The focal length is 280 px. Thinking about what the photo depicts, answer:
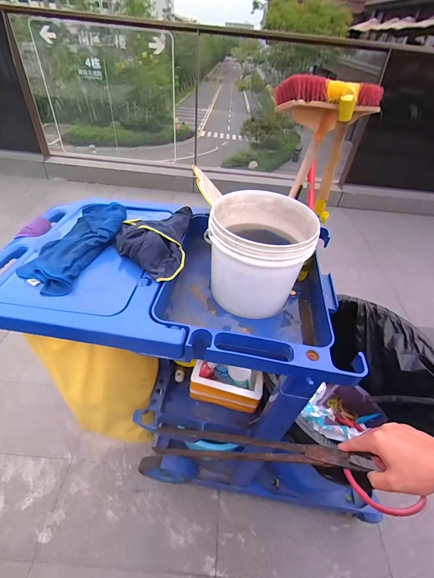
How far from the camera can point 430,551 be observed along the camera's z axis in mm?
1042

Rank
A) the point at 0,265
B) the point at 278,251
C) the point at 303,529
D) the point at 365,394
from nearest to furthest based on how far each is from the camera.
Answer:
the point at 278,251 < the point at 0,265 < the point at 365,394 < the point at 303,529

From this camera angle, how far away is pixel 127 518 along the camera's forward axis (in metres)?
1.027

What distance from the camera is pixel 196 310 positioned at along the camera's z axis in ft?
2.061

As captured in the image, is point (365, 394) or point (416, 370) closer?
point (416, 370)

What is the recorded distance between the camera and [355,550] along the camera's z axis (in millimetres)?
1037

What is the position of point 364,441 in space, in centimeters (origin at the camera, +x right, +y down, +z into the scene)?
(20.5, 21.2, 39.6)

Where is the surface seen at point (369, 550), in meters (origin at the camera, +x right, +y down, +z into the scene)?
(0.555, 0.955, 1.037)

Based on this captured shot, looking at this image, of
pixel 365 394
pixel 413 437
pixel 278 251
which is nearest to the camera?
pixel 413 437

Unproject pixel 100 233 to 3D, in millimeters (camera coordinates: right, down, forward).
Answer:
(-247, -119, 605)

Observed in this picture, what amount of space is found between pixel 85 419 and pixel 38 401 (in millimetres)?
622

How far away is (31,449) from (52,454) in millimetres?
96

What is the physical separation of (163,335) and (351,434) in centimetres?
85.2

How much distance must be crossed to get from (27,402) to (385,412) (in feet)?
4.744

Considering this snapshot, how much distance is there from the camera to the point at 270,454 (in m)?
0.510

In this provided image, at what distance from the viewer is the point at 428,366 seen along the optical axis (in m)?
0.819

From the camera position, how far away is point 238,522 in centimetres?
103.8

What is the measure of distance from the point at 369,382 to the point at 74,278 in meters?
1.031

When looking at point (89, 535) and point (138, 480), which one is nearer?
point (89, 535)

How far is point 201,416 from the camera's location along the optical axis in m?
0.816

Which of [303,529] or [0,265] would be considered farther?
[303,529]

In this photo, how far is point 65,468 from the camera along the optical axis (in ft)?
3.679

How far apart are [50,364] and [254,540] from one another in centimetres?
94.4
